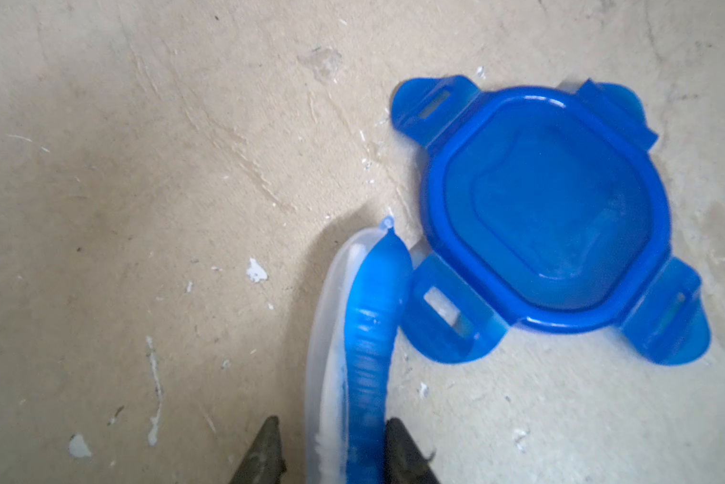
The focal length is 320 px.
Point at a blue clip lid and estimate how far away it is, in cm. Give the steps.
Position in the image: (547, 207)
Endpoints: (549, 331), (552, 89)
Span in pixels = sqrt((552 - 549)**2 + (331 - 89)**2) = 242 px
Real span ~ 8.4 cm
Distance = focal length * real span / span in pixels = 320 * 8.4 / 242 = 11.1 cm
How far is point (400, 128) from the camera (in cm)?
12.3
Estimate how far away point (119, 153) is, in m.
0.120
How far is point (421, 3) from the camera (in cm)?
14.1
